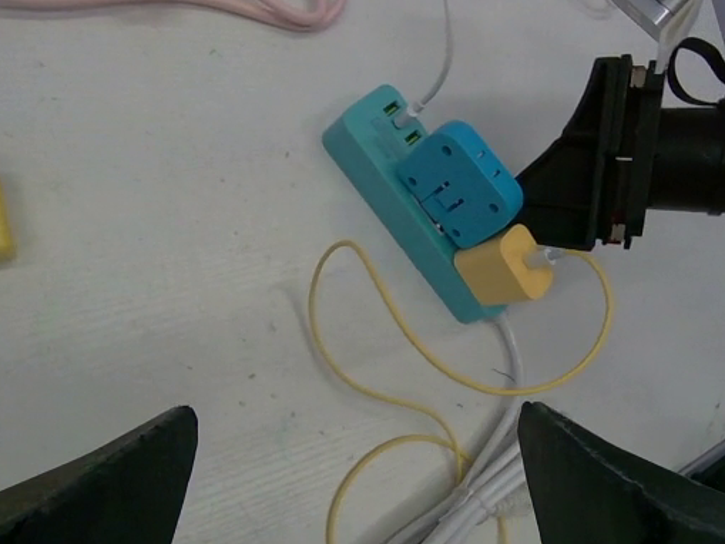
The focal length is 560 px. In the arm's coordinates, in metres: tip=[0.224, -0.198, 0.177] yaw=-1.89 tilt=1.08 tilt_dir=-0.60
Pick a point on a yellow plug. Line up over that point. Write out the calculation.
Yellow plug: pixel (496, 272)
Where the gripper would land: (222, 414)
Error right in the image ≈ 0.137 m
Error up in the image ≈ 0.081 m
Image right, in the arm's axes = (cos(yaw), sin(yaw)) = (cos(-1.89), sin(-1.89)) = (-0.314, -0.949)
Image up, in the arm's axes = (-sin(yaw), cos(yaw)) = (0.949, -0.314)
Move = error right · image right + error up · image up = 0.137 · (-0.314, -0.949) + 0.081 · (0.949, -0.314) = (0.034, -0.155) m
Target = tip + move = (0.224, -0.198) + (0.034, -0.155) = (0.258, -0.353) m
Distance to move = √(0.034² + (-0.155)²) = 0.159 m
Lined up already (within 0.02 m)? 0.159 ≥ 0.02, so no
